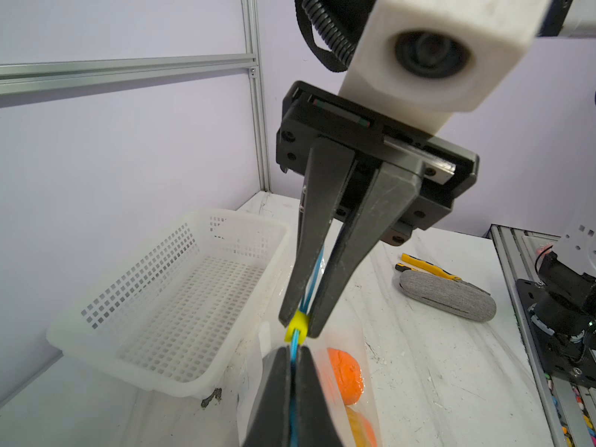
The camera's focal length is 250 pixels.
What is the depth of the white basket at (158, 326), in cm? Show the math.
True size ~ 35.7 cm
Opposite edges: (119, 378), (218, 209)
Size in the image = sqrt((218 - 119)**2 + (378 - 209)**2) = 196 px
Depth = focal length * true size / size in the image = 250 * 35.7 / 196 = 45.5 cm
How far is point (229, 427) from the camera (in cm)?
34.1
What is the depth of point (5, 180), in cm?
34.5
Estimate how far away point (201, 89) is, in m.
0.615
